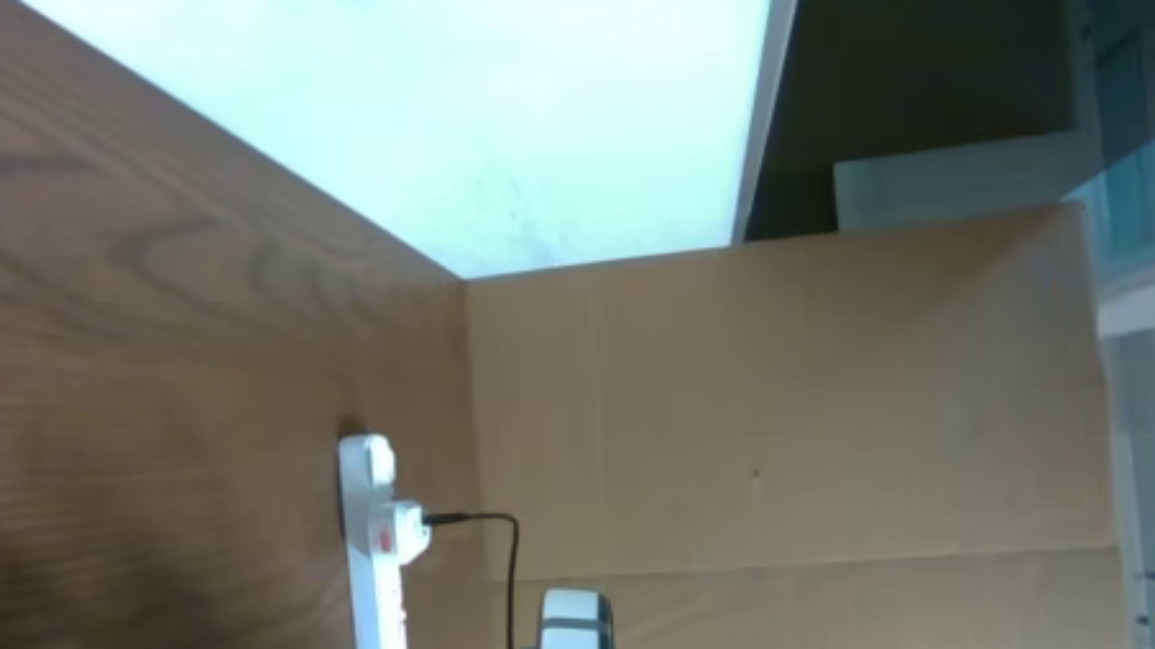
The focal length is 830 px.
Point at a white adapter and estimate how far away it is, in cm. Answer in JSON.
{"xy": [387, 532], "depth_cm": 66.8}
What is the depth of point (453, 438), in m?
1.018
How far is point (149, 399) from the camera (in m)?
0.457
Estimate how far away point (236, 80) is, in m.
0.478
